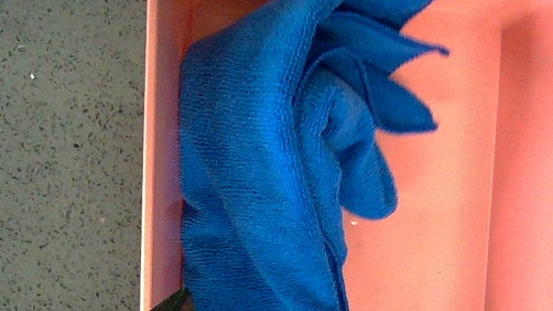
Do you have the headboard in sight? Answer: Nope.
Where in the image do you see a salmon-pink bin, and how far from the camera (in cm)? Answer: x=546, y=156, 28.8 cm
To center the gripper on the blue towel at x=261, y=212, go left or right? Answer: Left.
